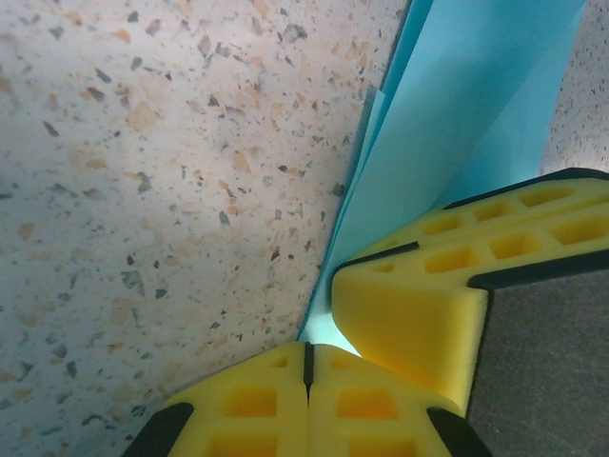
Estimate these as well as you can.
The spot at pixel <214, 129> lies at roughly 2.8 inches from the camera.
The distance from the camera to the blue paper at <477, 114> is 4.5 inches.
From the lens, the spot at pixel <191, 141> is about 2.8 inches away.
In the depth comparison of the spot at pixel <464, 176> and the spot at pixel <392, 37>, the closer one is the spot at pixel <392, 37>.
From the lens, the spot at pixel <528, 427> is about 2.5 inches away.
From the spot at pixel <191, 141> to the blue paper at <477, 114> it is 3.5 inches.
